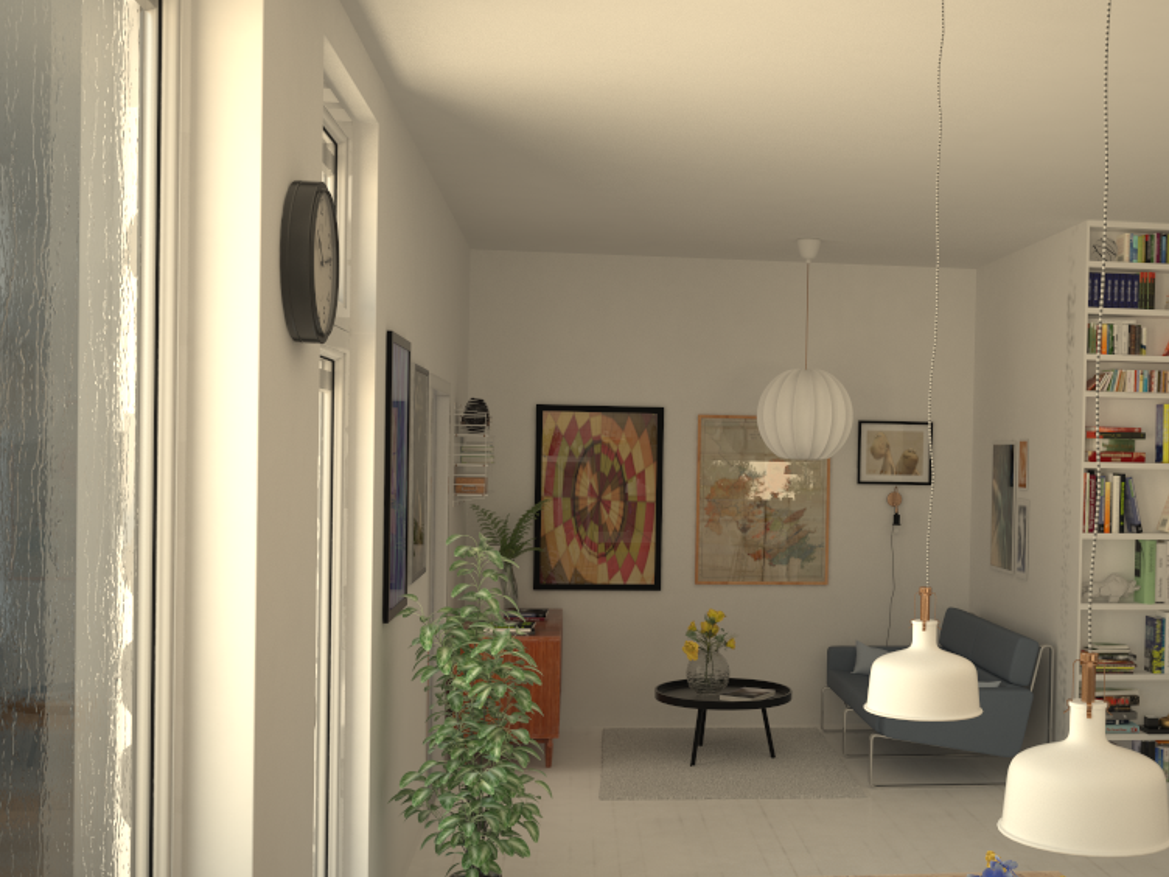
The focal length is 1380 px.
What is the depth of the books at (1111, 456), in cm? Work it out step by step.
Edges: (1085, 456), (1145, 458)
Physical size: about 31.0 cm
Apparent size = sqrt((1145 - 1085)^2 + (458 - 456)^2) = 60 px
Distance = focal length * physical size / apparent size = 1380 * 31.0 / 60 = 713.0 cm
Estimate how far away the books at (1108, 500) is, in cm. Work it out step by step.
Edges: (1109, 474), (1106, 533)
Physical size: about 30.1 cm
Apparent size = sqrt((1109 - 1106)^2 + (533 - 474)^2) = 59 px
Distance = focal length * physical size / apparent size = 1380 * 30.1 / 59 = 704.0 cm
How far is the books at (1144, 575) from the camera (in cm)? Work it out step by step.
Edges: (1146, 539), (1145, 603)
Physical size: about 32.7 cm
Apparent size = sqrt((1146 - 1145)^2 + (603 - 539)^2) = 64 px
Distance = focal length * physical size / apparent size = 1380 * 32.7 / 64 = 705.1 cm
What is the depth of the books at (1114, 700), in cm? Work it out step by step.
Edges: (1095, 699), (1137, 695)
Physical size: about 22.1 cm
Apparent size = sqrt((1137 - 1095)^2 + (699 - 695)^2) = 42 px
Distance = focal length * physical size / apparent size = 1380 * 22.1 / 42 = 726.1 cm
